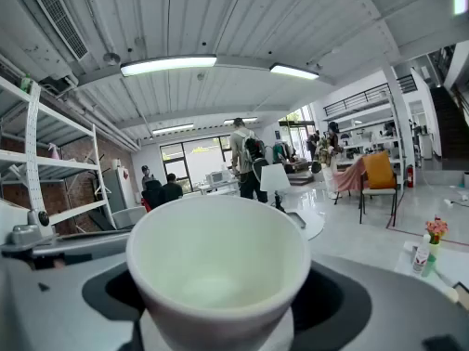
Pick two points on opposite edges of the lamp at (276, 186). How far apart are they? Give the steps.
True size: about 18.5 cm
Opposite edges: (260, 185), (288, 188)
Size in pixels = sqrt((288 - 260)^2 + (188 - 185)^2) = 28 px
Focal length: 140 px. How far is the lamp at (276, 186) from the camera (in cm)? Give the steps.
Distance = focal length * true size / size in pixels = 140 * 18.5 / 28 = 92.5 cm
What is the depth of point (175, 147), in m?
5.042
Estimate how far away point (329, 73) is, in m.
2.303
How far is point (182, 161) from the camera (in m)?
5.137
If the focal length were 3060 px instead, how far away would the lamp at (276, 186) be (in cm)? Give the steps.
Distance = focal length * true size / size in pixels = 3060 * 18.5 / 28 = 2021.8 cm
